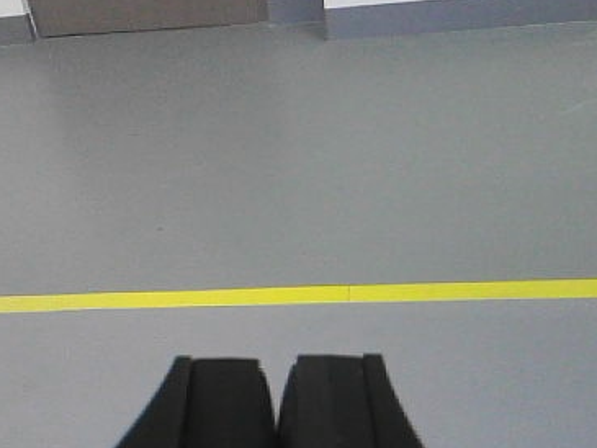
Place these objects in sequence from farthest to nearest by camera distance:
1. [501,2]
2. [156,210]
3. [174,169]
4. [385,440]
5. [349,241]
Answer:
[501,2], [174,169], [156,210], [349,241], [385,440]

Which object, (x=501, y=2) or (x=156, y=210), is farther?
(x=501, y=2)

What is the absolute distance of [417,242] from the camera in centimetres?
169.9

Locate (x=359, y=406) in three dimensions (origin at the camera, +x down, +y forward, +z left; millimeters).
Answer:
(26, 118, -9)

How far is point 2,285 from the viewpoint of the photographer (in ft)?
5.713

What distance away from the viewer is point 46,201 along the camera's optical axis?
6.673 feet

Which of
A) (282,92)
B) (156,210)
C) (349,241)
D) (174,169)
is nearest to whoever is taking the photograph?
(349,241)

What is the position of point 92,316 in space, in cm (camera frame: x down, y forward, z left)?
(18.4, 160.7, 41.0)

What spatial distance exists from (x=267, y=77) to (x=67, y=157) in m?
0.685

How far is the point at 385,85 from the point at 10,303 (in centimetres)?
125.4

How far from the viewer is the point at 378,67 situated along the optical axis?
2.523 meters

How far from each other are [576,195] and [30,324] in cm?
118.2

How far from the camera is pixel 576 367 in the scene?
4.429ft

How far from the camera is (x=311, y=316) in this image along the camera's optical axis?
1533 mm

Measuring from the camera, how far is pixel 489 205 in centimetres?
179.3

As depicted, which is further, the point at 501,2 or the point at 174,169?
the point at 501,2

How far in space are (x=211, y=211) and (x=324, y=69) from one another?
0.852 metres

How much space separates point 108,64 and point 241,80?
557 millimetres

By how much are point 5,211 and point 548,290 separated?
1.302m

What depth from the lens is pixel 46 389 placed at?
1.440 meters

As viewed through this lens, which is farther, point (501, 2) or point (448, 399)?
point (501, 2)

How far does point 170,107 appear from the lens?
244.4cm

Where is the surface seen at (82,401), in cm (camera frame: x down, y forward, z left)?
(30.8, 140.5, 37.4)
